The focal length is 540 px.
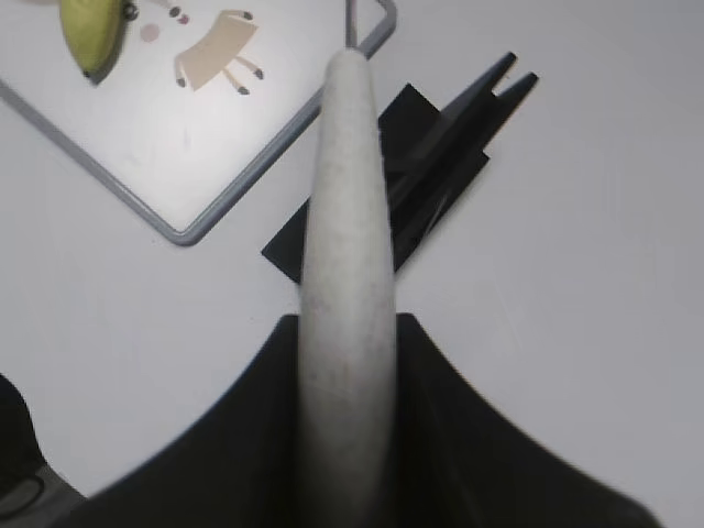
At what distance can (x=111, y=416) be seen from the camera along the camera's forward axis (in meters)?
0.343

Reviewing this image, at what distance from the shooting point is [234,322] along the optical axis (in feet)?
1.169

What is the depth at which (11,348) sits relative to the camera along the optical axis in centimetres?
33.5

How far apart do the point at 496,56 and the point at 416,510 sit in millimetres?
362

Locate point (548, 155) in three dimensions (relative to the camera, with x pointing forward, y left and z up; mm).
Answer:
(393, -141, 64)

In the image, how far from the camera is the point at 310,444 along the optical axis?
3.56 inches

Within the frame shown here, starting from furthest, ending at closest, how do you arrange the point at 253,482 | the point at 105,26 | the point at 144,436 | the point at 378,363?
the point at 144,436, the point at 105,26, the point at 378,363, the point at 253,482

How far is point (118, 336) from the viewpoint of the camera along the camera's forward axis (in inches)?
13.57

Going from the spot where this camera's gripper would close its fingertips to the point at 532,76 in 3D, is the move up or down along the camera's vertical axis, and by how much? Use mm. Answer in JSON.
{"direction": "up", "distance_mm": 107}

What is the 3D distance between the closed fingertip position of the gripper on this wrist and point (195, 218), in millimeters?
252

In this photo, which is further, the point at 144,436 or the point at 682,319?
the point at 682,319

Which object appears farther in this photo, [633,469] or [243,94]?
[633,469]

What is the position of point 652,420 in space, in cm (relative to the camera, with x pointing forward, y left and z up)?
(40.4, -22.2, -13.1)

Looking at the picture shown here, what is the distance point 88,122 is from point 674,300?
0.428 m

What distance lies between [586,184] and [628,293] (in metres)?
0.086

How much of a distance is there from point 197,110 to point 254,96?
3.8 cm

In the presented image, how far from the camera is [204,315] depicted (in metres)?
0.353

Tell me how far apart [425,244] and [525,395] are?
13.0 centimetres

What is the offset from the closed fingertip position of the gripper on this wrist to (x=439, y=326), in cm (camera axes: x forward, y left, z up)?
(25.8, -6.1, -3.2)

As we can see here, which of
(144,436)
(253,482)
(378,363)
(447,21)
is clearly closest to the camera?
(253,482)

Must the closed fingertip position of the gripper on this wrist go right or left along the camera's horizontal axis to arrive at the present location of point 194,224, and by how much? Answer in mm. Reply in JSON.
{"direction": "left", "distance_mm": 101}

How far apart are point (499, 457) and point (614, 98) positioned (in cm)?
39.9

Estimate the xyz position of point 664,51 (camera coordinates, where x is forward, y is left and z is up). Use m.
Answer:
(0.408, -0.233, 0.145)

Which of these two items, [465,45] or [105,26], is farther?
[465,45]

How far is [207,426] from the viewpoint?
0.077m

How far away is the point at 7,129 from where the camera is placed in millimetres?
336

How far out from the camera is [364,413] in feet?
0.292
